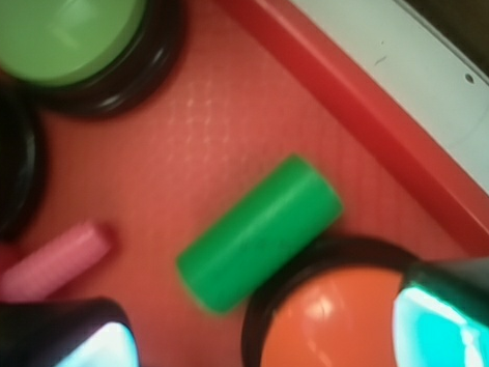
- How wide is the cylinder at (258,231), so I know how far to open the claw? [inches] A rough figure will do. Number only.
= 1
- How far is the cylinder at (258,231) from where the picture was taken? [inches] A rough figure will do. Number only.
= 5
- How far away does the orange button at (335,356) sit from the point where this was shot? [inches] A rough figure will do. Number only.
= 4
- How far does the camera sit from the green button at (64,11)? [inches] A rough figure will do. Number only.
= 5
